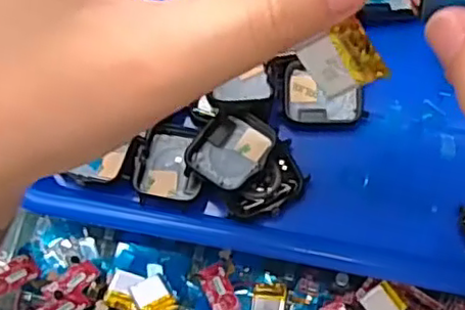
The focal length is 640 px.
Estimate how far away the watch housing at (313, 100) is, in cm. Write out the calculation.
Edge pixels: (283, 81), (362, 116)
Actual size ≈ 4.6 cm
Size in the image = √((362 - 283)² + (116 - 81)²) = 86 px
Distance from the camera = focal length · actual size / size in the image = 640 · 4.6 / 86 = 34.2 cm
